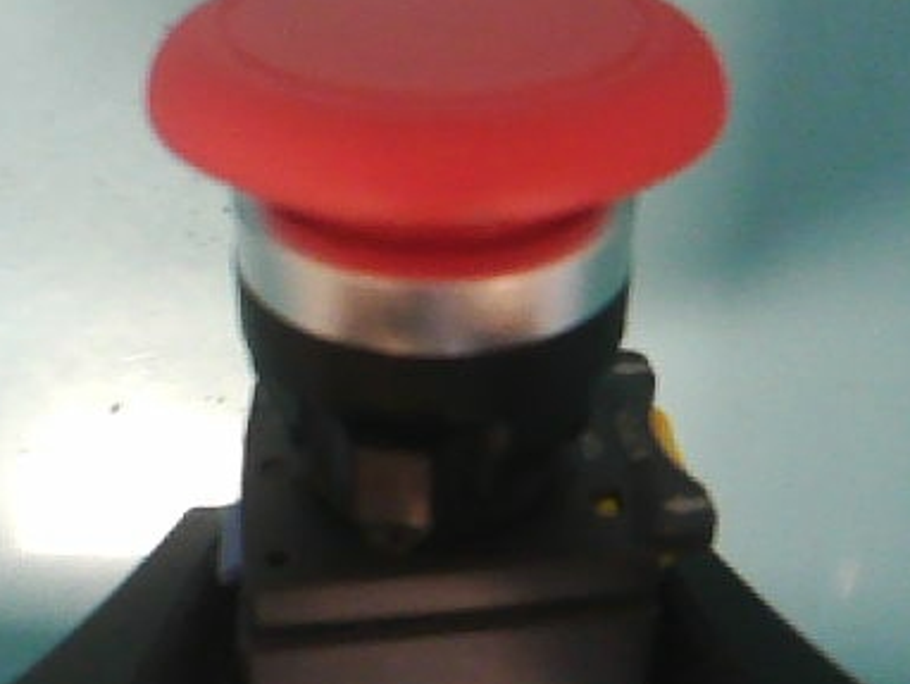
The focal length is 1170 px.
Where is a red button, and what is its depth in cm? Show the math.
Position in the image: (406, 101)
Opposite edges: (151, 110), (725, 110)
Size in the image = 725 - 151 = 574 px
Physical size ≈ 3.8 cm
Depth = focal length * physical size / size in the image = 1170 * 3.8 / 574 = 7.7 cm
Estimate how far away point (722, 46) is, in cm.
16.8
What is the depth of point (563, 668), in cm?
9.1
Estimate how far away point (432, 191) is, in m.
0.068
